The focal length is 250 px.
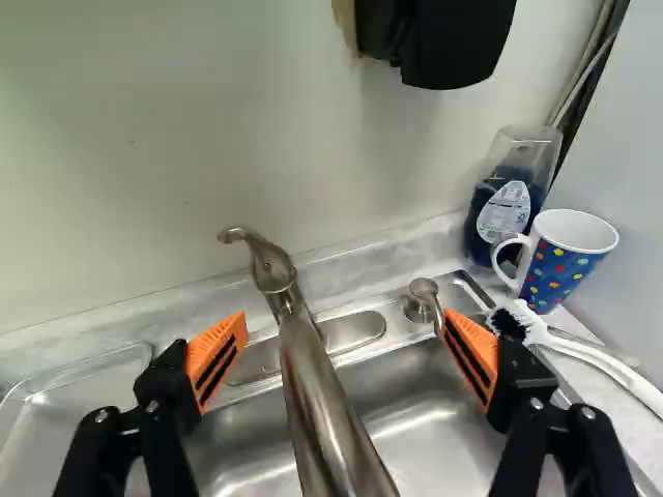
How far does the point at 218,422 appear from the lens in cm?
35.9

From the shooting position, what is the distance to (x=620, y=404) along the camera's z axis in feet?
0.93

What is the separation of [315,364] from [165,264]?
31.1cm

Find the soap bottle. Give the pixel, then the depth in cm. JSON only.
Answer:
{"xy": [498, 208], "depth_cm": 35.6}

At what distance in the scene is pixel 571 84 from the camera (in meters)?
0.33

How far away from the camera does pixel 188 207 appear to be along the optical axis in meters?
0.31

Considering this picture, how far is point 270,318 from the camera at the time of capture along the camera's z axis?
1.416 feet

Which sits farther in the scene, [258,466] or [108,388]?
[258,466]

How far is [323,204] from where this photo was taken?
36.1cm

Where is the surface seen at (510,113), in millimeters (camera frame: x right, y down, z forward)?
(239, -205, 345)

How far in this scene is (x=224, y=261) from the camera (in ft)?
1.24

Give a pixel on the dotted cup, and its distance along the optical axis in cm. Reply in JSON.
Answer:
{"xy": [564, 271], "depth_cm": 30.8}

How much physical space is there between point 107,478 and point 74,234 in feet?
1.09

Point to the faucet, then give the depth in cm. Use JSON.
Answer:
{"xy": [318, 409], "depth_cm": 14.1}

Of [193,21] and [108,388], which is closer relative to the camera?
[193,21]

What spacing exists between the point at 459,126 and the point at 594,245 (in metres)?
0.23

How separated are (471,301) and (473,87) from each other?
31.4 centimetres

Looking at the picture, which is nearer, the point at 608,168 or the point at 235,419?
the point at 608,168

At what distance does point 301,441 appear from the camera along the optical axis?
13.7cm

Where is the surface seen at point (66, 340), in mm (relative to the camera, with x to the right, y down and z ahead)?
(-413, 124, 360)
